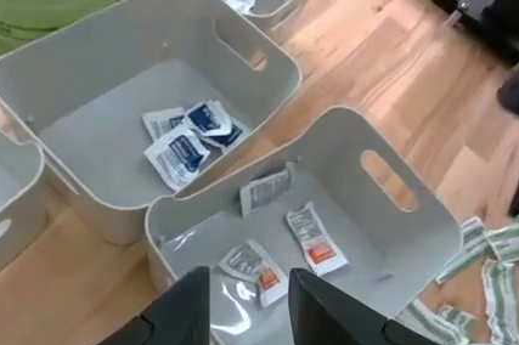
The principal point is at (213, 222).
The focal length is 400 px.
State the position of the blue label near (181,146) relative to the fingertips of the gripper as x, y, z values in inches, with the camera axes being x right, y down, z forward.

(-1.4, -3.2, 8.6)

